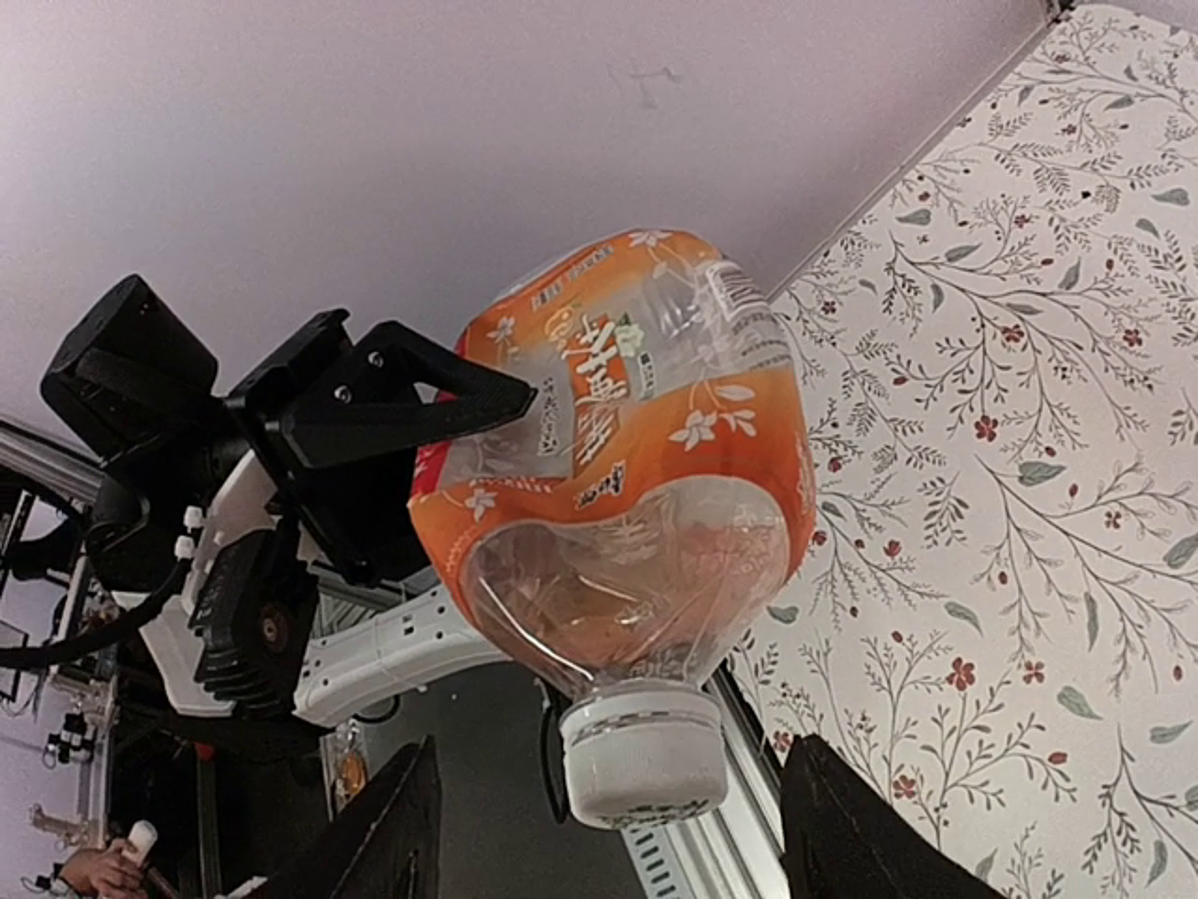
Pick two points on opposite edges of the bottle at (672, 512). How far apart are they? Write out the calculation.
Real span ≈ 8.7 cm
Edge pixels: (474, 625), (804, 439)
Span in the image = sqrt((804 - 474)^2 + (625 - 439)^2) = 379 px
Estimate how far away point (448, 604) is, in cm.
41.8
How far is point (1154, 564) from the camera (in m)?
0.268
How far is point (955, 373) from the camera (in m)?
0.406
